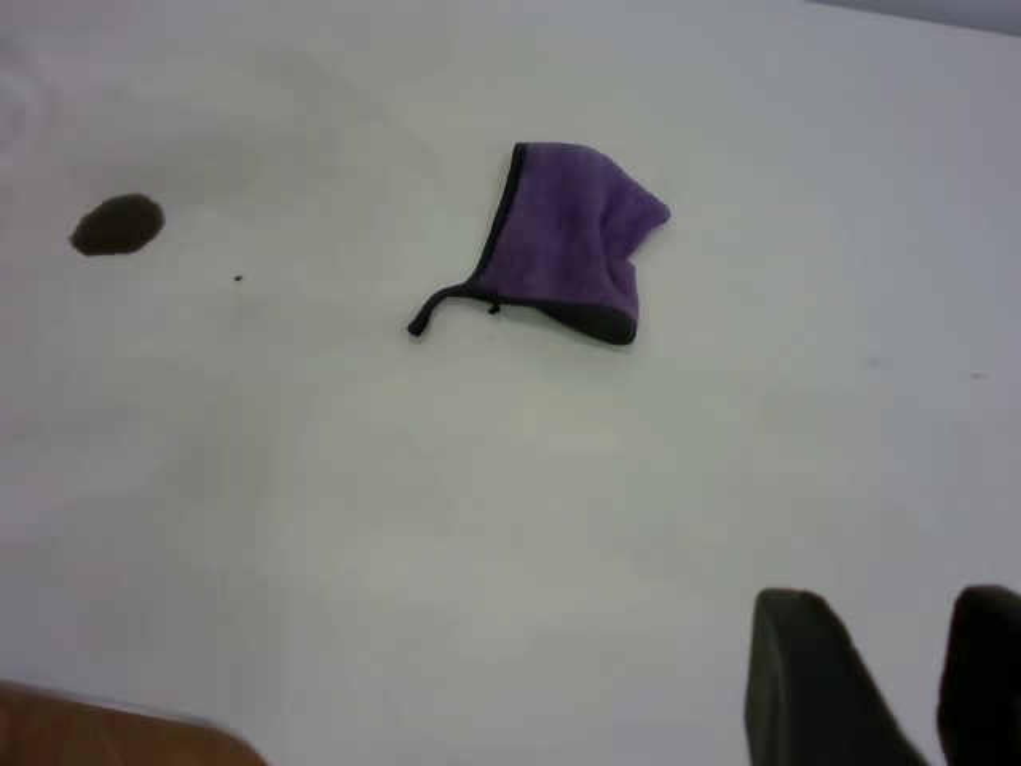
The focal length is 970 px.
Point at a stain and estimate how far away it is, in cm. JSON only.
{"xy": [115, 225], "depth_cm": 58.1}
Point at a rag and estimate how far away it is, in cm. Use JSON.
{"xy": [573, 238], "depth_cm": 57.0}
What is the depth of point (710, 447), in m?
0.528
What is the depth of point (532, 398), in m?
0.538
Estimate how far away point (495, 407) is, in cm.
53.3
